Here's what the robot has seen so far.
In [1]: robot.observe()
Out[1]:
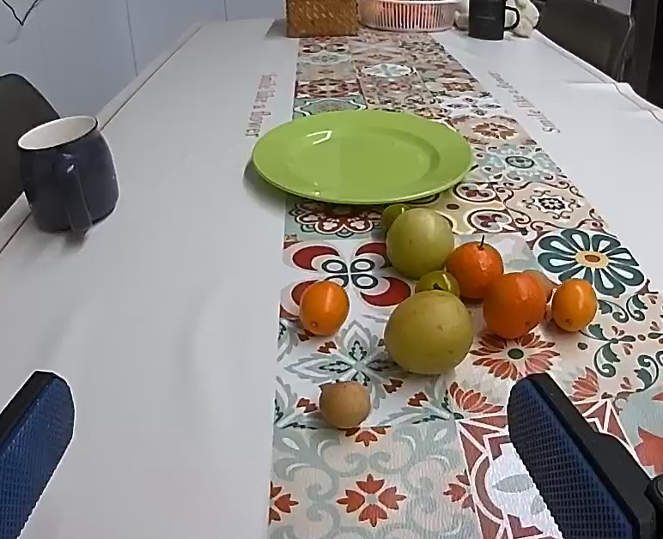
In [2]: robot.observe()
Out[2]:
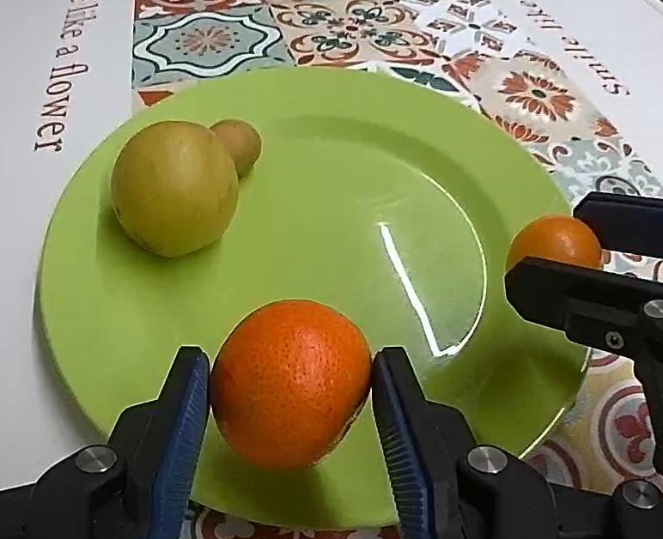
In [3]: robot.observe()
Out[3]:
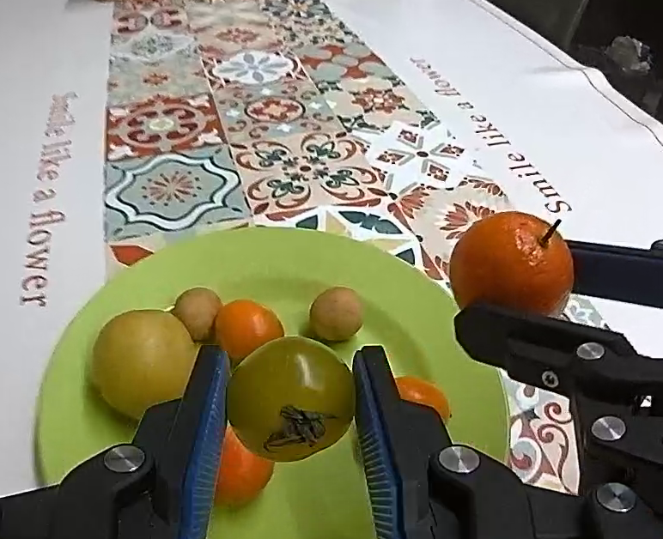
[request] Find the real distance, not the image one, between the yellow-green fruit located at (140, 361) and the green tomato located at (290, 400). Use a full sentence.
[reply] The yellow-green fruit located at (140, 361) and the green tomato located at (290, 400) sit about 119 mm from each other.
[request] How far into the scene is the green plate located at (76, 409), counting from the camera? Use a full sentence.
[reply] The distance from the camera to the green plate located at (76, 409) is 214 mm.
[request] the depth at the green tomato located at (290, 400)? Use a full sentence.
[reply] The depth of the green tomato located at (290, 400) is 109 mm.
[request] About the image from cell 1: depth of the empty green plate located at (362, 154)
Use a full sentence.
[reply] The scene depth at the empty green plate located at (362, 154) is 532 mm.
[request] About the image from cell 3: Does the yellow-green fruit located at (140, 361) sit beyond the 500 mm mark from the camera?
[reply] no
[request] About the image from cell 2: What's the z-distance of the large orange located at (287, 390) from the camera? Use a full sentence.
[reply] Relative to the camera, the large orange located at (287, 390) sits at a depth of 106 mm.
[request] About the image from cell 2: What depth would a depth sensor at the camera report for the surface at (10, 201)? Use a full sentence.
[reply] The surface at (10, 201) appears at a camera distance of 217 mm.
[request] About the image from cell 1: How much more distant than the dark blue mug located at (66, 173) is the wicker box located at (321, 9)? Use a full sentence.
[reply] Along the depth axis, the wicker box located at (321, 9) lies beyond the dark blue mug located at (66, 173) by 640 mm.
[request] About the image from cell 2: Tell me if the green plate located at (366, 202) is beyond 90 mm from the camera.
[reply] yes
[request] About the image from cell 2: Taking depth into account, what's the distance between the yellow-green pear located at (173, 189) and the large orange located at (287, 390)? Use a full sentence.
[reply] Taking depth into account, the yellow-green pear located at (173, 189) and the large orange located at (287, 390) are 94 mm apart.
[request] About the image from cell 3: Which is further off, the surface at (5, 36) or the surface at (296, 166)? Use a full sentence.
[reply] Of the surface at (5, 36) and the surface at (296, 166), the one sitting further away is the surface at (5, 36).
